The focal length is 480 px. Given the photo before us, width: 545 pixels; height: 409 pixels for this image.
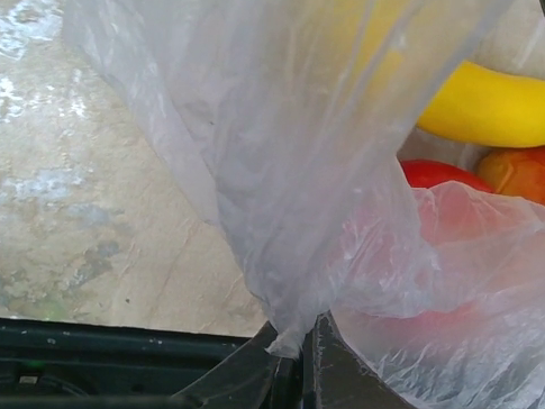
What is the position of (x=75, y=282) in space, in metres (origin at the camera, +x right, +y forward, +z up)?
(-0.092, 0.239, -0.037)

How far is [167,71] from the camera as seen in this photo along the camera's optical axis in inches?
7.88

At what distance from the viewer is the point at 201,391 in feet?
0.253

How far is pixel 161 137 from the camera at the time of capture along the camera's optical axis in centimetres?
20.8

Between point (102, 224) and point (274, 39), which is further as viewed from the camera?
point (102, 224)

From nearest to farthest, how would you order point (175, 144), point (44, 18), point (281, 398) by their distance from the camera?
point (281, 398), point (44, 18), point (175, 144)

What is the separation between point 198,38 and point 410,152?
0.111 metres

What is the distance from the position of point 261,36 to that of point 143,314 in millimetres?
150

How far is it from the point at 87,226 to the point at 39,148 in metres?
0.039

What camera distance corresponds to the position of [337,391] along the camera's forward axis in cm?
7.6

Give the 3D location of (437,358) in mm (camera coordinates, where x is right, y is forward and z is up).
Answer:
(62, 172, -58)

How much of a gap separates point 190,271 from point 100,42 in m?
0.111

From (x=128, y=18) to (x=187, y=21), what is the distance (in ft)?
0.069

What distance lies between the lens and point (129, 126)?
0.681 feet

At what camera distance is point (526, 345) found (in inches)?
6.85

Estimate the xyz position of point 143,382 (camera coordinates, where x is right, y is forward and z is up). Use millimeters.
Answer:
(-69, 264, -96)

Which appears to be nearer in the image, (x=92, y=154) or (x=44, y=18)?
(x=44, y=18)

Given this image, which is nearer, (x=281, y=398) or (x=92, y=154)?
(x=281, y=398)

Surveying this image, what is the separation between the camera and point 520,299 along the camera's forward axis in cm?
17.4

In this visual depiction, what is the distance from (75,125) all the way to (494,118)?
17.3 centimetres

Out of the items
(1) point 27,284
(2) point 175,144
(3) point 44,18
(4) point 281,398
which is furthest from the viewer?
(1) point 27,284

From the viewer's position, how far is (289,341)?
10.4 cm

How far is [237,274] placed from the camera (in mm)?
252
